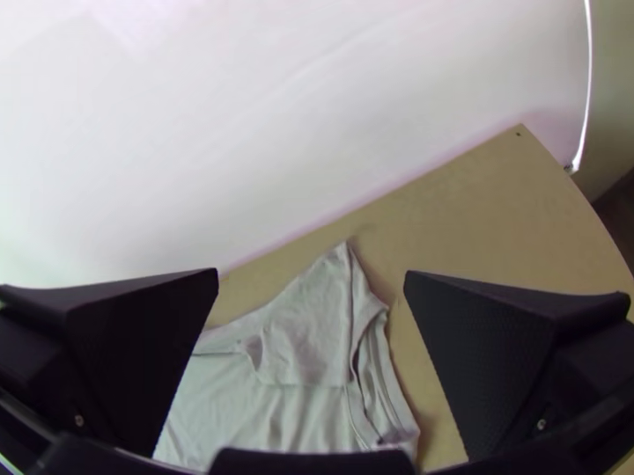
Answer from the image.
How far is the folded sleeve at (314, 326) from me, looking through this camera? 43.1 centimeters
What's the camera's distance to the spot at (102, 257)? 55.0 centimeters
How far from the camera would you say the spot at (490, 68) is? 34.6 centimeters
